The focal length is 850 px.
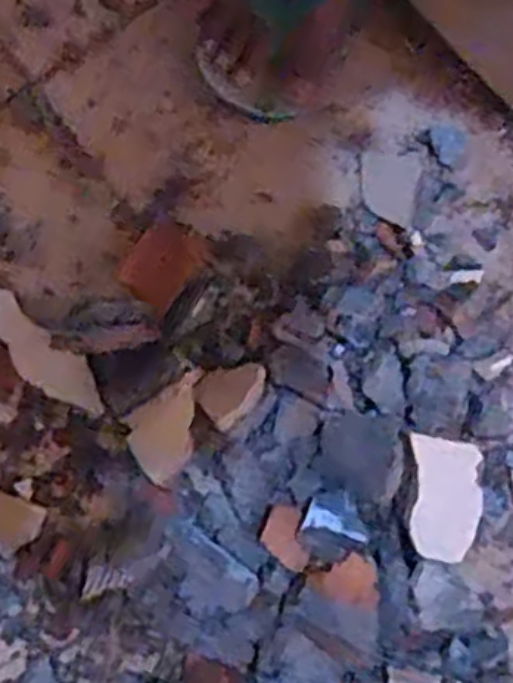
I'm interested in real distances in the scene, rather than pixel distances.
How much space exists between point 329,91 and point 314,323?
0.172m

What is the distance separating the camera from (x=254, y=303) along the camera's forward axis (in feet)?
1.862

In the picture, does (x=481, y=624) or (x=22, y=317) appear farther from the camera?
(x=22, y=317)

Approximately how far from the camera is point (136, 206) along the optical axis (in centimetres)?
59.3

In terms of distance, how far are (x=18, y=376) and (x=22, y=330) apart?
0.099 ft

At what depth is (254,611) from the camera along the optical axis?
20.31 inches

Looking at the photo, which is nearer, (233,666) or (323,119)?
(233,666)

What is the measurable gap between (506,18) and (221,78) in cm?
21.1

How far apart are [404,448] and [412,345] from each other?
0.070 m

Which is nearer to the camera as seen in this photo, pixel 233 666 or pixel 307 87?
pixel 233 666

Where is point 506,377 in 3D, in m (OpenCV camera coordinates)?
(0.161, 0.022, 0.553)

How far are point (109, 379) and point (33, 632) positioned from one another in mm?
156

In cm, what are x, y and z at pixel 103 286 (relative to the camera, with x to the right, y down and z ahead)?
(-10.2, -3.8, 57.4)

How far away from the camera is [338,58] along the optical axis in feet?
1.961

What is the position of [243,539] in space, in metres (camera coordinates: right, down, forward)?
(-0.007, 0.117, 0.529)

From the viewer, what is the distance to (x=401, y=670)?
50.9 centimetres

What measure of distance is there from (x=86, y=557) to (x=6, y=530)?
0.177ft

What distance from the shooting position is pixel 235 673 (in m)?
0.515

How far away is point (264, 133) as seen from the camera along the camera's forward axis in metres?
0.600

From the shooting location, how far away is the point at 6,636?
535 mm

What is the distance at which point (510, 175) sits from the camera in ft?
1.901
